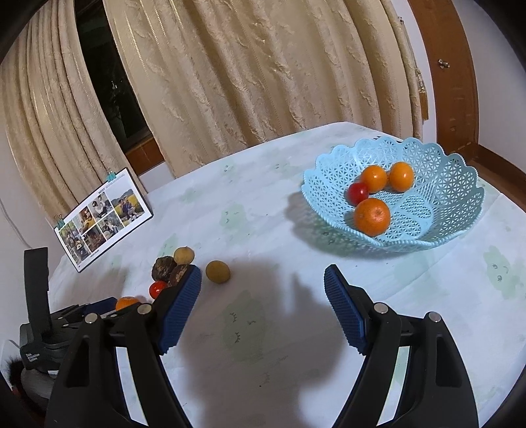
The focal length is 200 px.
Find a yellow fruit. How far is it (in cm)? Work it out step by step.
Location: (218, 271)
Edges: (206, 266), (230, 278)
Size in pixels = √((230 − 206)² + (278 − 266)²) = 27 px
True size ≈ 2.9 cm
Depth = focal length × true size ÷ size in pixels = 200 × 2.9 ÷ 27 = 21.5 cm
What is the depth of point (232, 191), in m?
0.39
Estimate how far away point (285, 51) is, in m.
0.59
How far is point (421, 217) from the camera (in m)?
0.18
